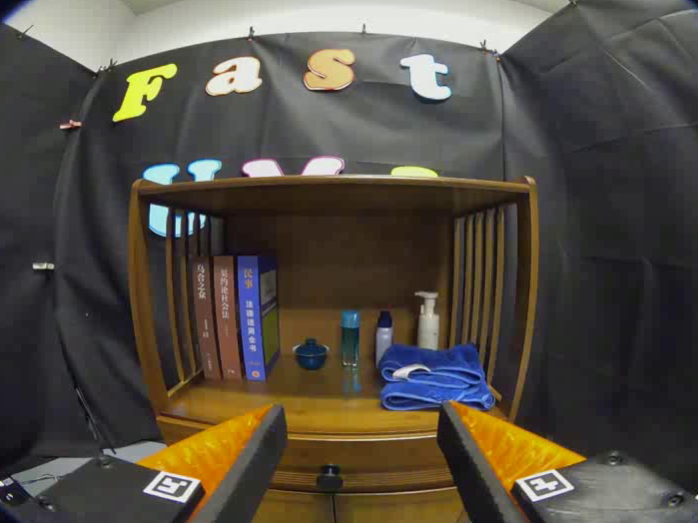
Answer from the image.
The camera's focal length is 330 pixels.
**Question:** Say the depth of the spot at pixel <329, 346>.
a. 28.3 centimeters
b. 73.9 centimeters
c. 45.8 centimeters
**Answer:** b

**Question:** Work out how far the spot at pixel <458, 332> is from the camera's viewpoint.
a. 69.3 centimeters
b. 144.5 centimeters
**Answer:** a

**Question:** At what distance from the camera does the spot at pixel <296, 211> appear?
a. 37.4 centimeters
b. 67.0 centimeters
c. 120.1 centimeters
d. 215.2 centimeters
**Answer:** b

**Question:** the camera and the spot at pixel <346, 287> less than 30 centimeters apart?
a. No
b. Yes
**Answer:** a

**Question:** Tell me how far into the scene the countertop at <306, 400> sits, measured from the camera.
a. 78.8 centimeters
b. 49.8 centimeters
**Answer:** b

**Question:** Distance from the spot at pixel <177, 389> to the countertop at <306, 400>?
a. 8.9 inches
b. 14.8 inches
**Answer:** a

